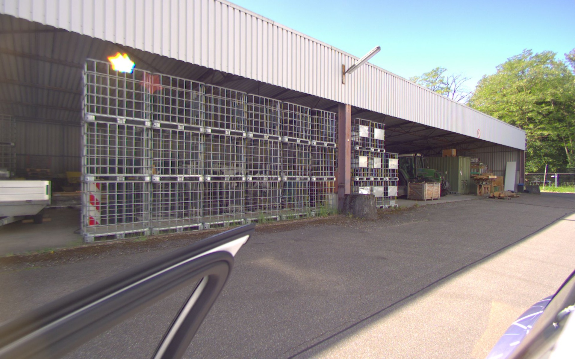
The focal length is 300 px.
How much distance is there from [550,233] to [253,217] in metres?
7.70

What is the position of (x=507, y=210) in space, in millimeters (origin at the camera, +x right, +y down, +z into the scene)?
(9314, 1373, 12369)

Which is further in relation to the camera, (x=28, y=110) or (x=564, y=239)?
(x=28, y=110)

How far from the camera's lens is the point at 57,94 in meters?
13.0

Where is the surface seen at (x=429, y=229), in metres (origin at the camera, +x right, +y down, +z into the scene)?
(3.85, 1.37, 7.84)

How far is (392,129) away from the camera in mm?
23536

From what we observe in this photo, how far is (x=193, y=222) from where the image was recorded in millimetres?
7459

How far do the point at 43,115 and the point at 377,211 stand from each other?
17385mm

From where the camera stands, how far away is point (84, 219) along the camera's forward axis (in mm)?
6182

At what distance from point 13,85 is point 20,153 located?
5504 mm

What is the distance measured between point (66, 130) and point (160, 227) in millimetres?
14802

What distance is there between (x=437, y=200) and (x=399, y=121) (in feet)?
25.2

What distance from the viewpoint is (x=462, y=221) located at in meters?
9.35

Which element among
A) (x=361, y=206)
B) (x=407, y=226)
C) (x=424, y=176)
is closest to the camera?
(x=407, y=226)

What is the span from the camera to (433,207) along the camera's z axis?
13142mm

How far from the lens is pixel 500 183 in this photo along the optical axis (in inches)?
968

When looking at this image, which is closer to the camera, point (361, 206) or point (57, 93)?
point (361, 206)

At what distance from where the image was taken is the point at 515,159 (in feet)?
93.3

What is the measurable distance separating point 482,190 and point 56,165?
27.9 metres

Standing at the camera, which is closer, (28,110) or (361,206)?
(361,206)

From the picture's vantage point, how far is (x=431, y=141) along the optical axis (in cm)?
3123

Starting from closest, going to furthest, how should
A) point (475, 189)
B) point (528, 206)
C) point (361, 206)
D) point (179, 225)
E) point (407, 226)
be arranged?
point (179, 225), point (407, 226), point (361, 206), point (528, 206), point (475, 189)

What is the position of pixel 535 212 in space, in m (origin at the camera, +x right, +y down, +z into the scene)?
(10.02, 1.39, 11.82)
